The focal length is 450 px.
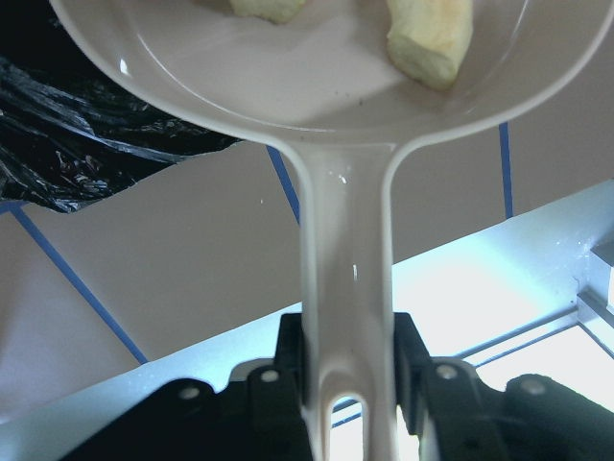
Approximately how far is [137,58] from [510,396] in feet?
0.611

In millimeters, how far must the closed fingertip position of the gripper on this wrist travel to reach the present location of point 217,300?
361

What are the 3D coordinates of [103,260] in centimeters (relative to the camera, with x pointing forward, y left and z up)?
(44.2, 20.9, -3.0)

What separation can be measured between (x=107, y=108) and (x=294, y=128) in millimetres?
138

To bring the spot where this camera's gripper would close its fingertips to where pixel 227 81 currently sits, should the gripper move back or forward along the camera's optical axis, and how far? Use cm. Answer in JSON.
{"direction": "forward", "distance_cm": 4.9}

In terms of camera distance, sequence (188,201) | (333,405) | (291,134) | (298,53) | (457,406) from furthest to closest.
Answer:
1. (188,201)
2. (298,53)
3. (291,134)
4. (333,405)
5. (457,406)

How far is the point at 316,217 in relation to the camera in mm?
148

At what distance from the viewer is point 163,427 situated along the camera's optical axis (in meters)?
0.092

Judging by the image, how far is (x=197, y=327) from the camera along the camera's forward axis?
0.510m

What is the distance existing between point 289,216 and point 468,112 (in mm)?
290

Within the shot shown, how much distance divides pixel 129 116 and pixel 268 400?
0.237 m

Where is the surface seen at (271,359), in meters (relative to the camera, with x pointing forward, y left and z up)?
(0.121, 0.012, -0.035)

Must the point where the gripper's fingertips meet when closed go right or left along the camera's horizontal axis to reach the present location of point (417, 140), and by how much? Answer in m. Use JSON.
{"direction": "right", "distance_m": 0.023}

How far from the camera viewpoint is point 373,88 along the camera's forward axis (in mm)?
212

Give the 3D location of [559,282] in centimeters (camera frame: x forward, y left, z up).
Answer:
(160.7, -87.9, -19.0)

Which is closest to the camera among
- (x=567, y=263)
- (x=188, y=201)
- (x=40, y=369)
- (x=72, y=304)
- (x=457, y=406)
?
(x=457, y=406)

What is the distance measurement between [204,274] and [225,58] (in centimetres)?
30.6

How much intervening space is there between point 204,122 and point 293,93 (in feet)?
0.219

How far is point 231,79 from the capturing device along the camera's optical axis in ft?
0.683

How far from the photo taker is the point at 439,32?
0.202 metres

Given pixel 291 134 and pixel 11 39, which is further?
pixel 11 39

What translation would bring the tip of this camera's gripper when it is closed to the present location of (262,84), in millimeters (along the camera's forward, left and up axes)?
(50, 36, 107)

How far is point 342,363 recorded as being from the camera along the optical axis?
0.465 ft

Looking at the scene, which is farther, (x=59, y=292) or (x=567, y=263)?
(x=567, y=263)

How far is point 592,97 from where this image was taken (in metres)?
0.478

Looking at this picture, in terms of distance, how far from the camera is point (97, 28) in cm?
17.0

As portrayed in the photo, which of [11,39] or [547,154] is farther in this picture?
[547,154]
